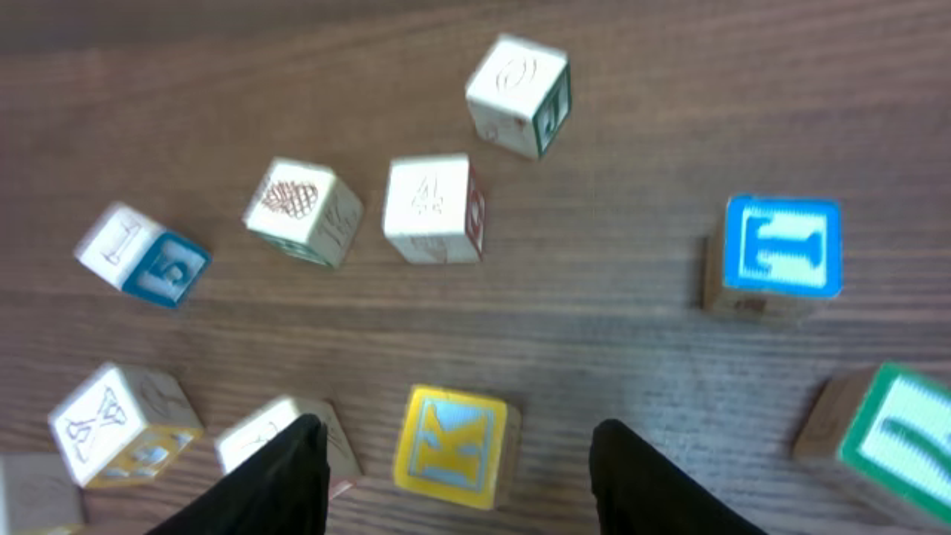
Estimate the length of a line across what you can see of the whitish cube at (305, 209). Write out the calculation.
Physical size ≈ 4.2 cm
Edges: (259, 186), (354, 234)
Size in pixels = √((354 − 259)² + (234 − 186)²) = 106 px
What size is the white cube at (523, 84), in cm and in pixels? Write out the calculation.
Physical size ≈ 4.1 cm
Edges: (500, 144), (539, 44)
Size in pixels = √((539 − 500)² + (144 − 44)²) = 107 px
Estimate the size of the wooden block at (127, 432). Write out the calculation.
Physical size ≈ 4.4 cm
Edges: (84, 384), (161, 471)
Size in pixels = √((161 − 84)² + (471 − 384)²) = 116 px
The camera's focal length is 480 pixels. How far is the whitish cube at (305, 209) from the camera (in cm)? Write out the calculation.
Depth = focal length × physical size ÷ size in pixels = 480 × 4.2 ÷ 106 = 19.0 cm
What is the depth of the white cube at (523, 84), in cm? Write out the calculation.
Depth = focal length × physical size ÷ size in pixels = 480 × 4.1 ÷ 107 = 18.4 cm
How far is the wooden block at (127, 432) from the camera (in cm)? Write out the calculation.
Depth = focal length × physical size ÷ size in pixels = 480 × 4.4 ÷ 116 = 18.2 cm
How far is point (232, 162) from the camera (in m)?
0.244
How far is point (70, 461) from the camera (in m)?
0.169
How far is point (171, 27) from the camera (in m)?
0.301
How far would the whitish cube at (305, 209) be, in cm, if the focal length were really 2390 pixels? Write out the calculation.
Depth = focal length × physical size ÷ size in pixels = 2390 × 4.2 ÷ 106 = 94.7 cm
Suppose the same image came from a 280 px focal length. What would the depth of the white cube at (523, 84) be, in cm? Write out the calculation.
Depth = focal length × physical size ÷ size in pixels = 280 × 4.1 ÷ 107 = 10.7 cm
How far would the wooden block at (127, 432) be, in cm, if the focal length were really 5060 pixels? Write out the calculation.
Depth = focal length × physical size ÷ size in pixels = 5060 × 4.4 ÷ 116 = 191.9 cm
